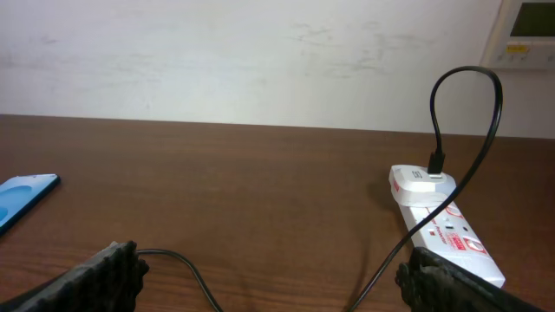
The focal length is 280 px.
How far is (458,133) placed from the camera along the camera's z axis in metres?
0.59

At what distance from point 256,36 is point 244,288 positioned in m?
0.45

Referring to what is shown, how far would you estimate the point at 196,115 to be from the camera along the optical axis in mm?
639

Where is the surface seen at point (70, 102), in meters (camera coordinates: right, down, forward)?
(-0.479, -0.123, 0.654)

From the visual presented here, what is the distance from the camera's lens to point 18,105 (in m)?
0.67

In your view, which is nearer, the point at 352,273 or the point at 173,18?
the point at 352,273

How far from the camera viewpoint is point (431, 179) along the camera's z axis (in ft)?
1.12

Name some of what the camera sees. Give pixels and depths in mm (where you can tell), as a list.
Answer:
- pale wall (259, 52): 559 mm
- cable (475, 165)
- wall panel (527, 31): 483 mm

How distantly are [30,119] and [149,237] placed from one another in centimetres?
56.5

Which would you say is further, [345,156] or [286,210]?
[345,156]

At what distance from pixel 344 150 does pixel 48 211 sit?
18.57 inches

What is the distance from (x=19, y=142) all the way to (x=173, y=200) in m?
0.41

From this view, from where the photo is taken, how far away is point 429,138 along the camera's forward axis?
581mm

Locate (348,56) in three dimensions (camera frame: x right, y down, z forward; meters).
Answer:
(0.142, -0.191, 0.546)

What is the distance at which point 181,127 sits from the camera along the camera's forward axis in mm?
618

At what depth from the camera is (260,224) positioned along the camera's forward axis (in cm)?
35.5

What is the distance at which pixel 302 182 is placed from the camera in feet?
1.44

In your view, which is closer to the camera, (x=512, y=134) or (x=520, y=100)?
(x=520, y=100)
